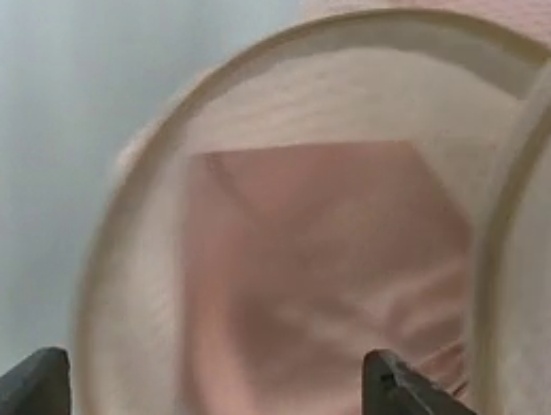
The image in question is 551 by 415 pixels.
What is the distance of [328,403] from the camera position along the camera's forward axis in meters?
0.202

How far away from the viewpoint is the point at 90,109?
13.87 inches

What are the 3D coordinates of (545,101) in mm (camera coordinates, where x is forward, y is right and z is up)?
(147, 46, 18)

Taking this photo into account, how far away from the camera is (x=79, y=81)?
13.99 inches

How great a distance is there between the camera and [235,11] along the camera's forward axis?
0.325m

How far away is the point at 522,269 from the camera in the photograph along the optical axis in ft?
0.474

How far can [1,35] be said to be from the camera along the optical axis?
37.7 cm

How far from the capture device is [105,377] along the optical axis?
20.0 centimetres

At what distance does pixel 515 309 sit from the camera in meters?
0.144

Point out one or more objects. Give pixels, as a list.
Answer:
- pale pink bra [307, 292]

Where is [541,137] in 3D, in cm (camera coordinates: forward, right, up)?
(14.5, 4.5, 1.2)
